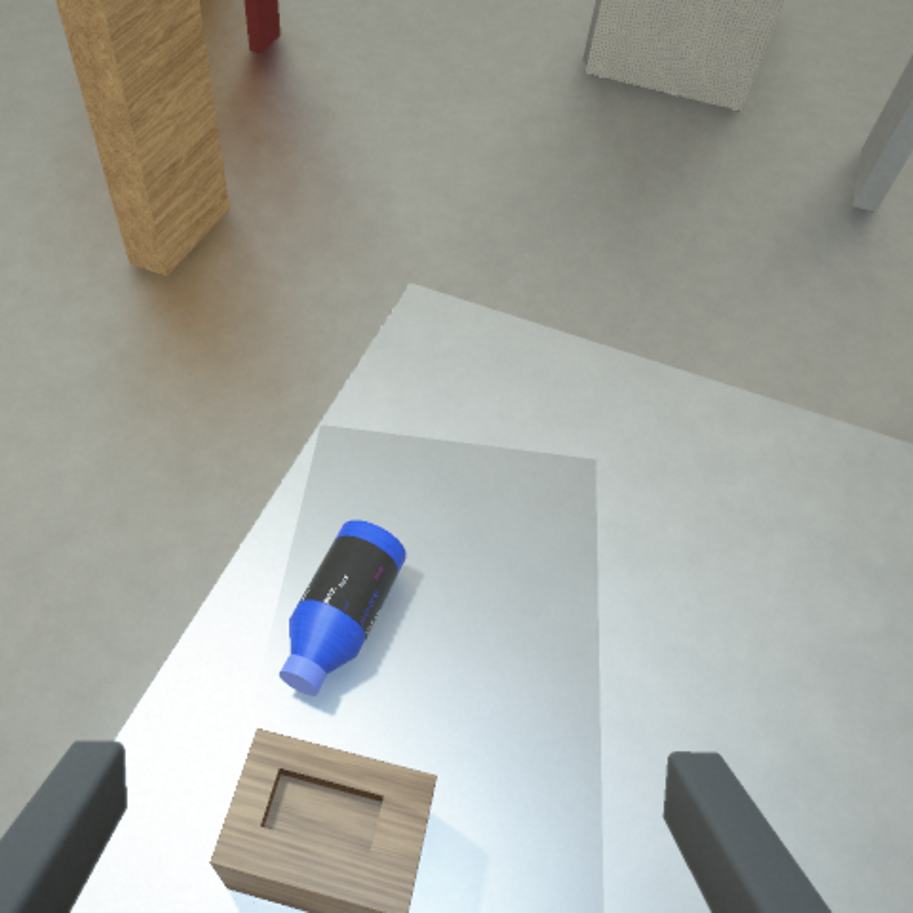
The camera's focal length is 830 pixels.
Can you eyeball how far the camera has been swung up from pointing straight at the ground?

~37°

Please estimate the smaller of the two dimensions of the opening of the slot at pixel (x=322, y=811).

~3.3 cm

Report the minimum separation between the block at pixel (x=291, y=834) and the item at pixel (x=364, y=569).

~4.7 cm

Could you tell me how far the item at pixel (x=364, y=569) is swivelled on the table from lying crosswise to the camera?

~69°

